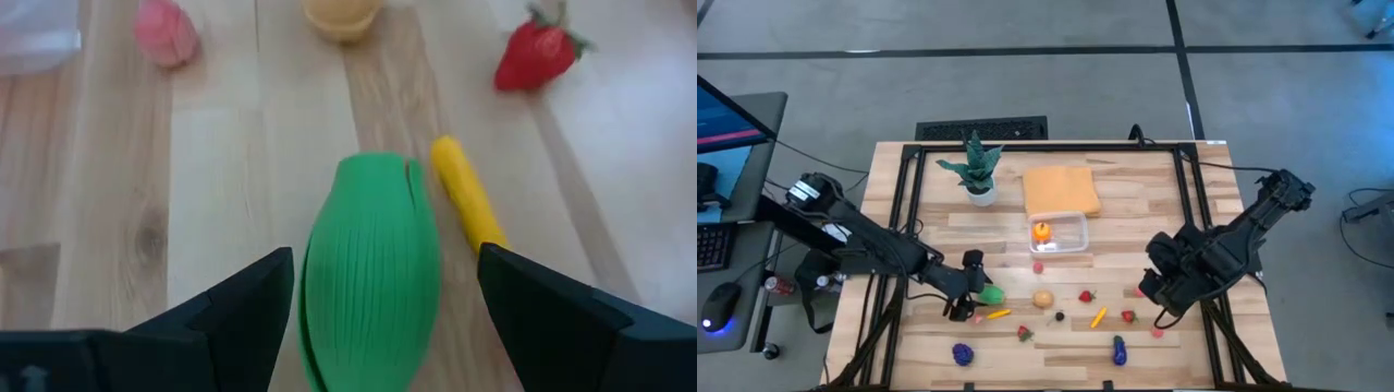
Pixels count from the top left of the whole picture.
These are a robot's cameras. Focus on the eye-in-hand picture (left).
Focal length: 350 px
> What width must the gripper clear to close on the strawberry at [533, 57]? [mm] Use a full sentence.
Width-wise, the strawberry at [533, 57] comes in at 30 millimeters.
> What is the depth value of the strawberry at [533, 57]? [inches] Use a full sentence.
The camera sees the strawberry at [533, 57] at a depth of 6.5 inches.
